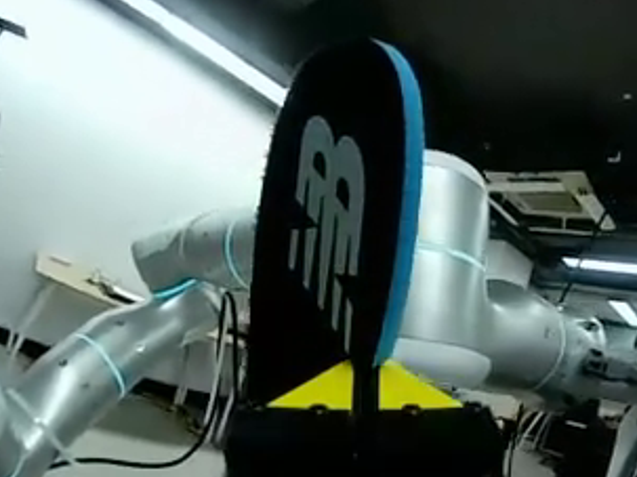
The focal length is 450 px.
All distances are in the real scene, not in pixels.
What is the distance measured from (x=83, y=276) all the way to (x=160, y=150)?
104.5 centimetres

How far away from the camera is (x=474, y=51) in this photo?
293.3 centimetres

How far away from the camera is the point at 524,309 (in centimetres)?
39.0

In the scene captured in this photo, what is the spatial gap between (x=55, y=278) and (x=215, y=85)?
1.824 meters

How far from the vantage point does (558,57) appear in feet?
8.368

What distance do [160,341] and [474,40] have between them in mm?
3055

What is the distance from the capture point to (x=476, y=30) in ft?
8.900

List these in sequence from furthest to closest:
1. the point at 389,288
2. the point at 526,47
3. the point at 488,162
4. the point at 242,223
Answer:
the point at 488,162 → the point at 526,47 → the point at 242,223 → the point at 389,288

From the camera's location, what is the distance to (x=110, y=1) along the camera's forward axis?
2569mm

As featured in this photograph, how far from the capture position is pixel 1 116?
2253mm

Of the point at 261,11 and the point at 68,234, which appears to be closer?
the point at 68,234

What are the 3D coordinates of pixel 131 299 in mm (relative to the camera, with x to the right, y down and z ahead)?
(-1161, 391, 2557)

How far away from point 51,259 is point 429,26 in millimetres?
3095

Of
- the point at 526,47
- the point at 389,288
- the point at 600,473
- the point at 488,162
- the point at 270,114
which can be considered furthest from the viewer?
the point at 488,162

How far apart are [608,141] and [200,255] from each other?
3.712 m

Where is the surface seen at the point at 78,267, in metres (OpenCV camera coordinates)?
(-1.626, 0.227, 2.683)

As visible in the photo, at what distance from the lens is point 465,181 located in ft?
1.080

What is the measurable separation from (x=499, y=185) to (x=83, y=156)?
335.4 centimetres

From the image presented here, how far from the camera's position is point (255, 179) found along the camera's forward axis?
3464 millimetres

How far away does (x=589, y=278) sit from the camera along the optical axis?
490.0 cm

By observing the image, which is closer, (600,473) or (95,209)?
(600,473)

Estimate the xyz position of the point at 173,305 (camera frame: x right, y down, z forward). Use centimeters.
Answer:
(-19.9, 9.4, 57.9)

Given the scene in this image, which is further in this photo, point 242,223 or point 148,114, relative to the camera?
point 148,114
